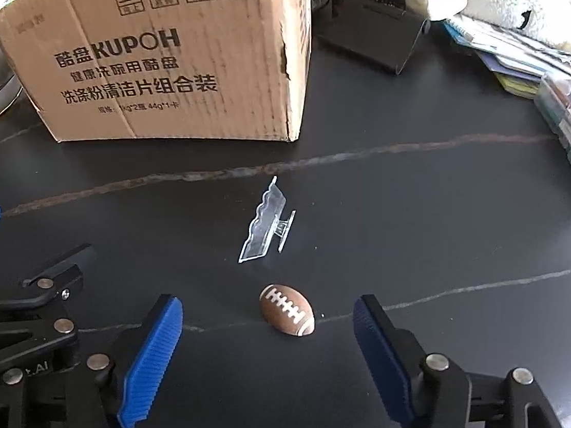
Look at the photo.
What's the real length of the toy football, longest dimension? Around 0.030 m long.
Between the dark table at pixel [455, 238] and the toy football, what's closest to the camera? The toy football is closer to the camera.
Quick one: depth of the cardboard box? 0.162 m, roughly.
